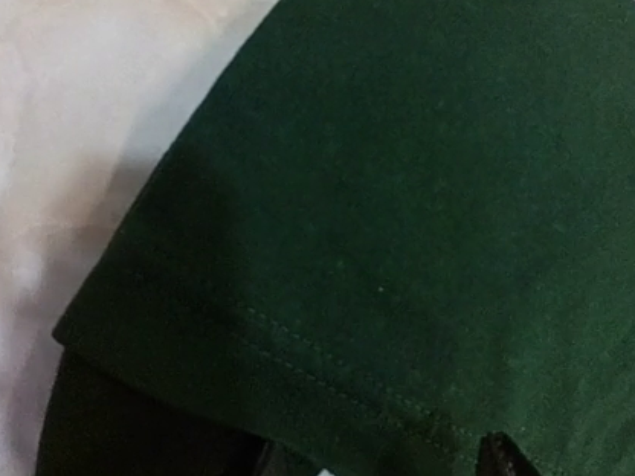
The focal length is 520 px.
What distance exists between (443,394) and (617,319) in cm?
5.9

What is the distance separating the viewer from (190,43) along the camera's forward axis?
10.5 cm

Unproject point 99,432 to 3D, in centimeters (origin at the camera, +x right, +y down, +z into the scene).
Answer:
(-4.4, 3.9, 9.4)

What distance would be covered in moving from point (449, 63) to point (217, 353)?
8.4 centimetres

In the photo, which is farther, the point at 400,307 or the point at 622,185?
the point at 622,185

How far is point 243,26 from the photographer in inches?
4.26

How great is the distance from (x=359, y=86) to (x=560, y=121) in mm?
57

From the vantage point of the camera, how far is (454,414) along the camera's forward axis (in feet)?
0.369

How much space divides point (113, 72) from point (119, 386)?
0.064 metres

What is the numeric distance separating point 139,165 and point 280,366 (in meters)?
0.050

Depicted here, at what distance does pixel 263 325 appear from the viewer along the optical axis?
10.2 centimetres

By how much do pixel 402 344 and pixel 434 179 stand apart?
3.7cm

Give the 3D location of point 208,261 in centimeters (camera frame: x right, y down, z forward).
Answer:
(-2.1, 0.5, 10.0)

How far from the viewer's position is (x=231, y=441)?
3.90 inches

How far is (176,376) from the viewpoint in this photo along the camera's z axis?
0.097m

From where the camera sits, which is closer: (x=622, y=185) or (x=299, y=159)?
(x=299, y=159)

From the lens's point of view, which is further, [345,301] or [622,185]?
[622,185]

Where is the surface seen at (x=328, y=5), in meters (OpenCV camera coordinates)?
(0.002, -0.053, 0.110)

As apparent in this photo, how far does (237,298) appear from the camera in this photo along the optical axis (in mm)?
101

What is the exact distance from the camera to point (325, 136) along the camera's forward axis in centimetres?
10.8

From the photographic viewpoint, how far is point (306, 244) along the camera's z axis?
0.345 feet
